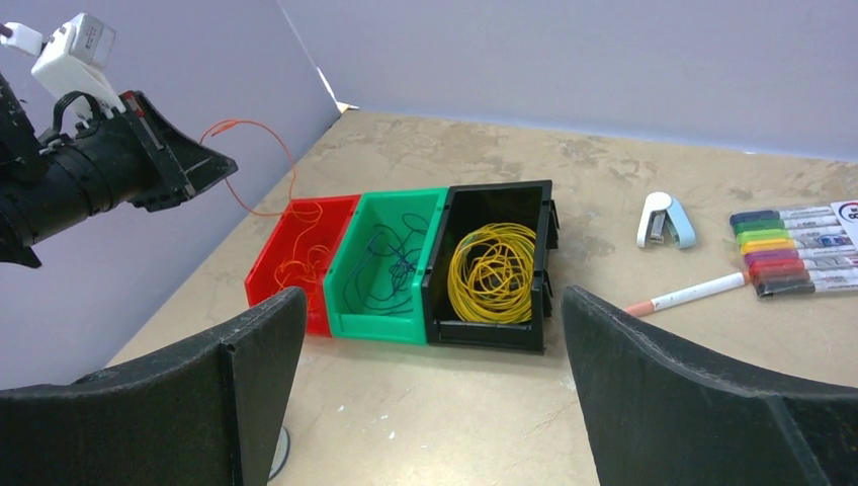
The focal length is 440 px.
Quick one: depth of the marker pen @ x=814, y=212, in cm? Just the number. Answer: 42.8
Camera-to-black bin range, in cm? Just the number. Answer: 52.1
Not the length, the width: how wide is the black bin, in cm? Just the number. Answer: 12.0
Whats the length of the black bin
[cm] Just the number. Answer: 18.1
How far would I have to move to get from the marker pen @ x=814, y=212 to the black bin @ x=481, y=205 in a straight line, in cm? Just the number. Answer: 33.4
